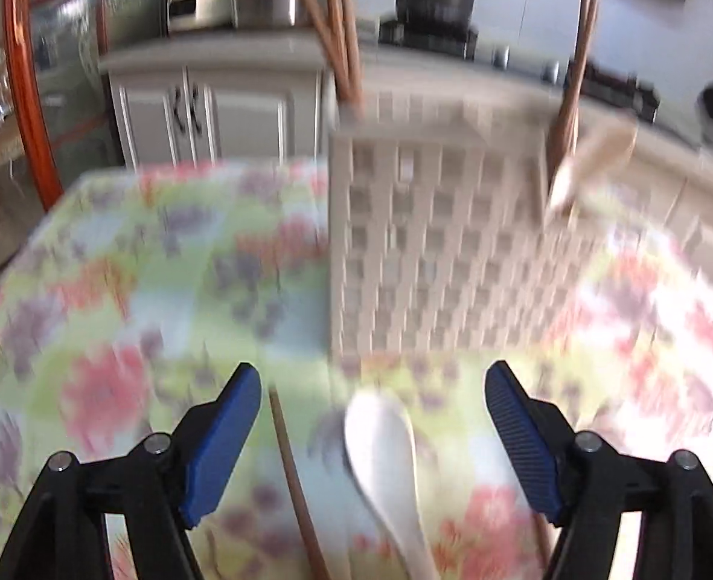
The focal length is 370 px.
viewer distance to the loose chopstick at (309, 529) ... 15.3 cm
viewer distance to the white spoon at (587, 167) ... 17.2 cm
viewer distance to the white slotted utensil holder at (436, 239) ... 16.0 cm
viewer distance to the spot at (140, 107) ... 86.0 cm
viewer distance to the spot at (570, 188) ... 18.4 cm
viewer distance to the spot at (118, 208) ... 33.4 cm
